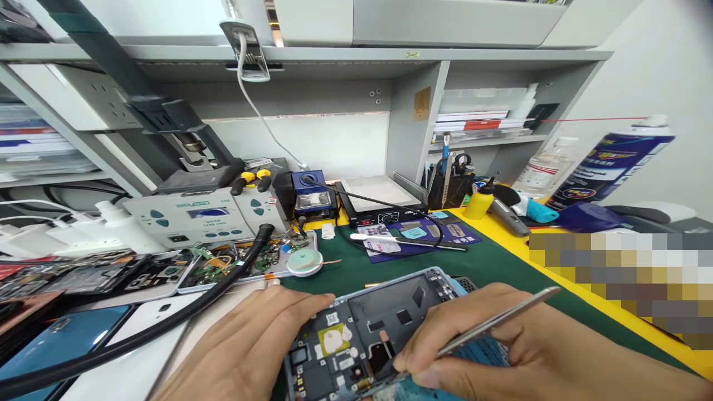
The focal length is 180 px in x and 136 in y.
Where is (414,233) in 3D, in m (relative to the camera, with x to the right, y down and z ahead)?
(0.110, 0.079, 0.324)

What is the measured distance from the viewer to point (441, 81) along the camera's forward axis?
282mm

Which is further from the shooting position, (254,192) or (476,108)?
(476,108)

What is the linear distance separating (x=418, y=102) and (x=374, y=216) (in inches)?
11.63

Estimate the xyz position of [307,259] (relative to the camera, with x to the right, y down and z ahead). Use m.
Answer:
(-0.062, 0.107, 0.242)

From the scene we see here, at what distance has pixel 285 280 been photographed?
25.0 centimetres

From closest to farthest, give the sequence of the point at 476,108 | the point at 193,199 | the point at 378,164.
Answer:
the point at 193,199, the point at 476,108, the point at 378,164

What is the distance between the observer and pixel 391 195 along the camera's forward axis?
0.372 m

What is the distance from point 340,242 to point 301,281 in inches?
3.92

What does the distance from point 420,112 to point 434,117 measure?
1.40 inches

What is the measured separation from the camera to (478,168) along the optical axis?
57.3 cm

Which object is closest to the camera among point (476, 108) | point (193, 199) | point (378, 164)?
point (193, 199)

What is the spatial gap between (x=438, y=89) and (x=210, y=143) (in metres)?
0.375

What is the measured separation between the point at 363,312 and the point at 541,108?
621 millimetres

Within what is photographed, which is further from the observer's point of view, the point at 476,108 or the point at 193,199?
the point at 476,108

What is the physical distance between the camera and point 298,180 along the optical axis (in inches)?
15.38

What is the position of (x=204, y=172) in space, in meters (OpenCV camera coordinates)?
(-0.239, -0.060, 0.285)

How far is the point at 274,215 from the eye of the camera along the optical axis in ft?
0.948

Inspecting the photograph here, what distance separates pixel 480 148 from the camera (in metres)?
0.543

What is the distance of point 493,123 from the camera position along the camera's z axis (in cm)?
34.5

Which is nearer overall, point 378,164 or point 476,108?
point 476,108

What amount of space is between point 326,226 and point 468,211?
29.6 centimetres

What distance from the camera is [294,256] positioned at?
0.247 meters
